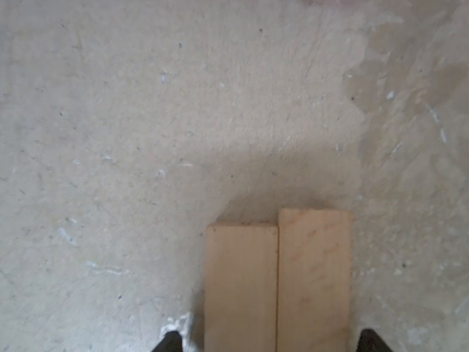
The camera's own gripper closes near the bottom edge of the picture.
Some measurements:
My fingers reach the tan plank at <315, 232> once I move 0.02 m to the right, 0.04 m up and 0.01 m forward.
